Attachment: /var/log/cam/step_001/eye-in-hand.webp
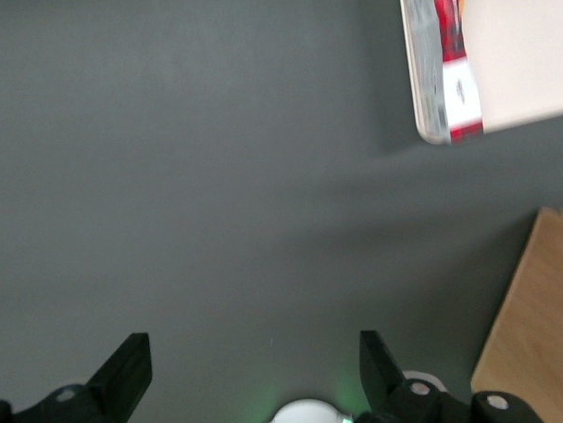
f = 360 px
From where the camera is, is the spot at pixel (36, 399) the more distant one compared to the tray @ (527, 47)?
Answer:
yes
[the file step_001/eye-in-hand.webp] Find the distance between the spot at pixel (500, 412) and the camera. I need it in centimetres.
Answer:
around 9 centimetres
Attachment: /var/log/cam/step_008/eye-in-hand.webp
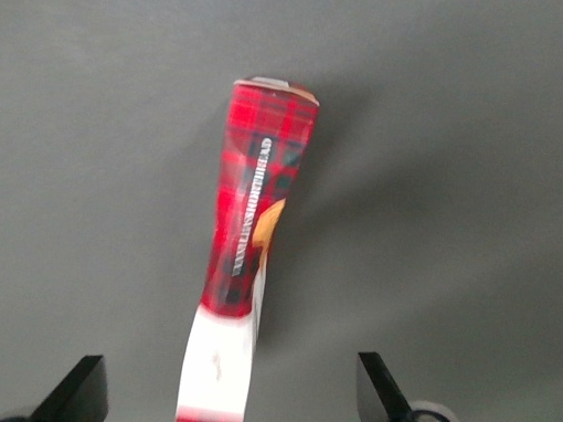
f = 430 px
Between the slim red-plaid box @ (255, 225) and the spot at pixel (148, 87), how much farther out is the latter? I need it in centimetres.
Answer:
around 6 centimetres
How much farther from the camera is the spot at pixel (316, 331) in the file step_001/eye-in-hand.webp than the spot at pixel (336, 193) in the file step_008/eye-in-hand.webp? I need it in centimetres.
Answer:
33 centimetres
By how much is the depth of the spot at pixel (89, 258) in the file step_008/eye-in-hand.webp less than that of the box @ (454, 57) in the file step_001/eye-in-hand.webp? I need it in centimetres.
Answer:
17 centimetres
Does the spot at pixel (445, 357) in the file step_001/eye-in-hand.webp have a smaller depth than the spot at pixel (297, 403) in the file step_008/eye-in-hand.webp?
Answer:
no
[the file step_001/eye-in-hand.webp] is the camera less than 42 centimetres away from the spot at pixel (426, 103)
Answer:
no
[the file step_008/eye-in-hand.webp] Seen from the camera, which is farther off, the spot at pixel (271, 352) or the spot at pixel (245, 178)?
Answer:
the spot at pixel (271, 352)
